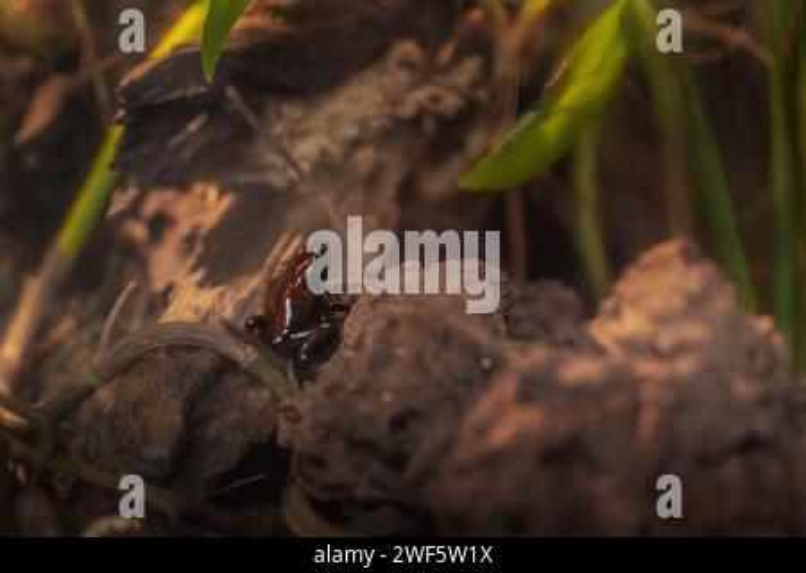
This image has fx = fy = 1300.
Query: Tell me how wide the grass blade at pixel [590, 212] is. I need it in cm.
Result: Around 0.5 centimeters
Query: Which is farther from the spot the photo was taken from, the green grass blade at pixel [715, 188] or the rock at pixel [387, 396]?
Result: The green grass blade
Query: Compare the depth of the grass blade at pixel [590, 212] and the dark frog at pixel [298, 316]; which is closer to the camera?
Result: The dark frog
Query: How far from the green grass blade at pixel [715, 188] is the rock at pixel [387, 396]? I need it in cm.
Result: Around 11.2 centimeters
